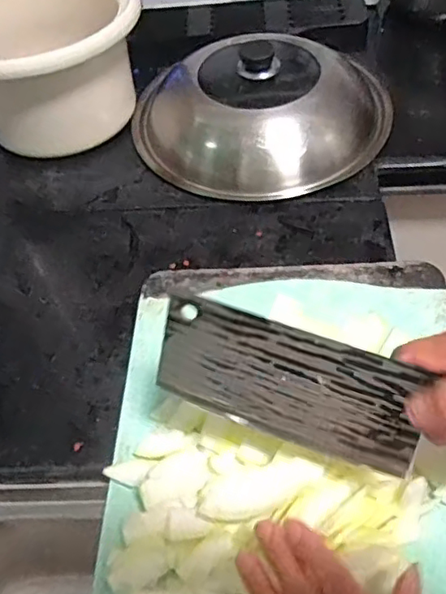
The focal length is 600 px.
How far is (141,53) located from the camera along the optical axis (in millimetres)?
832

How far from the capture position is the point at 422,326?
0.55 m

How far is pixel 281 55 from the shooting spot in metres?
0.74

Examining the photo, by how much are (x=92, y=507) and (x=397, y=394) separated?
29.5 cm

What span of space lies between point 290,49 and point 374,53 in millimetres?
207

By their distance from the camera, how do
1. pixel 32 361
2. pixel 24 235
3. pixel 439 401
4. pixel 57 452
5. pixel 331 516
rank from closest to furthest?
pixel 439 401
pixel 331 516
pixel 57 452
pixel 32 361
pixel 24 235

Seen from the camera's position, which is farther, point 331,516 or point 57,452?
point 57,452

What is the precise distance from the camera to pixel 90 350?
585 millimetres

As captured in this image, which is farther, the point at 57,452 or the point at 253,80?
the point at 253,80

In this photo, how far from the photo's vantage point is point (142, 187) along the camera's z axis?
0.69m

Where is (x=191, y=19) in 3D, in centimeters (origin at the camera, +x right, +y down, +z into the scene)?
(-4.7, -40.2, 83.2)

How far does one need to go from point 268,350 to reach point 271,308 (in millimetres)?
181

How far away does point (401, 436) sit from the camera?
380mm

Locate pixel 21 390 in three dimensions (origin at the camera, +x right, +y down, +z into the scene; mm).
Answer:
(-180, 82, 566)

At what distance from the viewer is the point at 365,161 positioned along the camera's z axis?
26.48 inches

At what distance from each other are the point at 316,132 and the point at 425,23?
310 millimetres

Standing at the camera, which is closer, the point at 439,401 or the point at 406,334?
the point at 439,401

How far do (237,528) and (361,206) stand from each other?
35.6 centimetres

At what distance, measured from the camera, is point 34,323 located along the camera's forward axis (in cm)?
61.0

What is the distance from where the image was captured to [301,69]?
2.407 feet

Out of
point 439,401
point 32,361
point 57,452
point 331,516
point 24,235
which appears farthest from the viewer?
point 24,235

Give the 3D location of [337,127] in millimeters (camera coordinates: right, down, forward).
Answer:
(139, -205, 700)

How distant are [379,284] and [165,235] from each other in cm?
23.4
